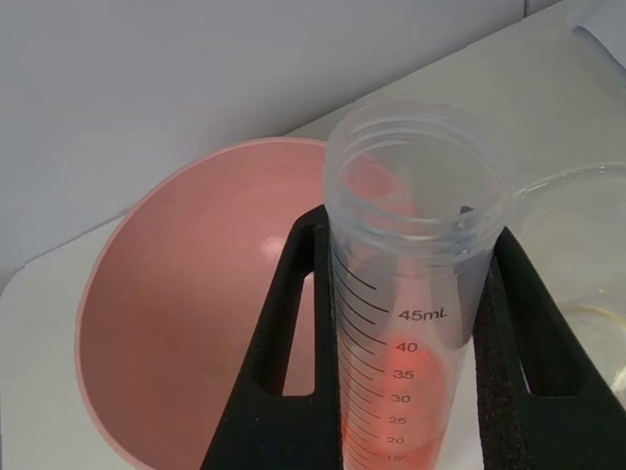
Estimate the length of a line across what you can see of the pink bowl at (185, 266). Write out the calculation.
Actual size ~ 14.0 cm
Edge pixels: (111, 445), (250, 141)
Apparent size = sqrt((250 - 111)**2 + (445 - 141)**2) = 334 px
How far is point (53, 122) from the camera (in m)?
0.287
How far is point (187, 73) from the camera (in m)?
0.297
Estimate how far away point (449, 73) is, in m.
0.349
